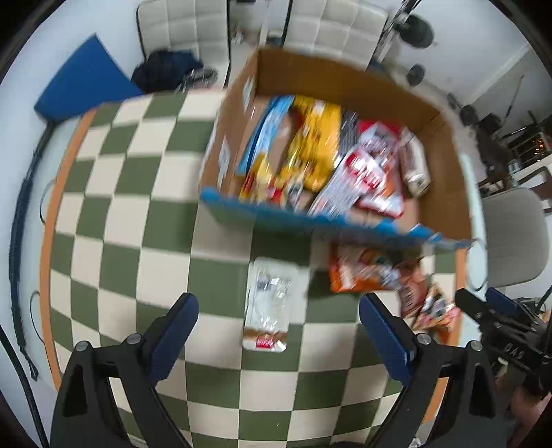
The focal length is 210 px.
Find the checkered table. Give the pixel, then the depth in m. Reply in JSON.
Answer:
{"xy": [145, 242], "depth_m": 0.260}

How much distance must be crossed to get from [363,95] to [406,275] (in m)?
0.302

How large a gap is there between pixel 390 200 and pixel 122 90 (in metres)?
0.848

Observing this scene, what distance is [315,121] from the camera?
27.0 cm

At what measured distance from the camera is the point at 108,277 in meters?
0.241

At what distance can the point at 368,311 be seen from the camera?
3.89 inches

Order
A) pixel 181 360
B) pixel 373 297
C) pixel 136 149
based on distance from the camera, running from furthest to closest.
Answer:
pixel 136 149, pixel 181 360, pixel 373 297

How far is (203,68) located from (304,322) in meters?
1.009

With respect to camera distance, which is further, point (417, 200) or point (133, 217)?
point (417, 200)

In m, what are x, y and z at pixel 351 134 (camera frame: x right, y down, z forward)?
(0.111, -0.148, 0.279)

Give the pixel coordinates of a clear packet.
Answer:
(270, 303)

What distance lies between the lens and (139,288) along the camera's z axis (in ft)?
0.809

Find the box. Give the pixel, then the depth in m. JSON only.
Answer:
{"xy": [345, 69], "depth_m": 0.232}

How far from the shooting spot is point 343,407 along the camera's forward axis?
0.244 metres

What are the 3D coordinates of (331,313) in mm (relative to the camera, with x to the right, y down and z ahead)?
(74, 110, 271)

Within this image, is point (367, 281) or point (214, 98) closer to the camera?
point (367, 281)

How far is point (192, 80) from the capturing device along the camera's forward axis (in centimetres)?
65.9

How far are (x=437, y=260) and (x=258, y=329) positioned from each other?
0.335 meters

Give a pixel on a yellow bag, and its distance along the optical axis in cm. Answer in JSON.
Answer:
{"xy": [314, 138], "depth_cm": 26.5}

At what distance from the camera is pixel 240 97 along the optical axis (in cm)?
22.1

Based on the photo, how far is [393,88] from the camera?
0.241m
